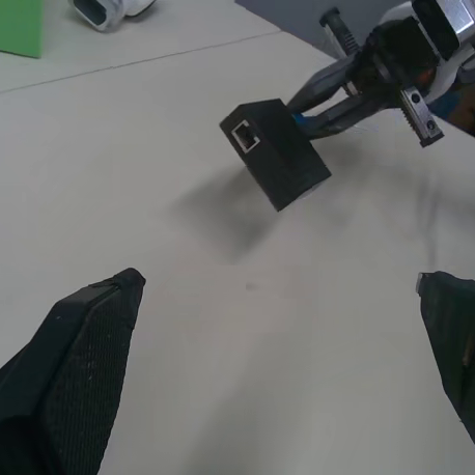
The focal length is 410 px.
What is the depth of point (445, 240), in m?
0.346
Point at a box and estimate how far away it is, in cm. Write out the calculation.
Location: (275, 155)
Edge pixels: (244, 104), (303, 192)
Size in the image = sqrt((303 - 244)^2 + (192 - 104)^2) = 106 px
Real size: about 5.7 cm
Depth = focal length * real size / size in the image = 410 * 5.7 / 106 = 22.0 cm
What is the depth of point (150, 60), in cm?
39.0
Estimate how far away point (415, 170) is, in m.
0.414
